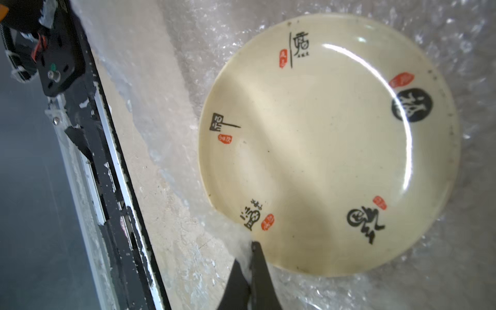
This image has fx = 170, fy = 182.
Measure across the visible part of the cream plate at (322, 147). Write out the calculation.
Physical size ≈ 15.8 cm
Edge pixels: (239, 50), (422, 235)
Size in the image = √((422 - 239)² + (235 - 50)²) = 260 px
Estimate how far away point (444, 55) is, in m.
0.102
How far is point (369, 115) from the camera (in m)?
0.110
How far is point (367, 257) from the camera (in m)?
0.110
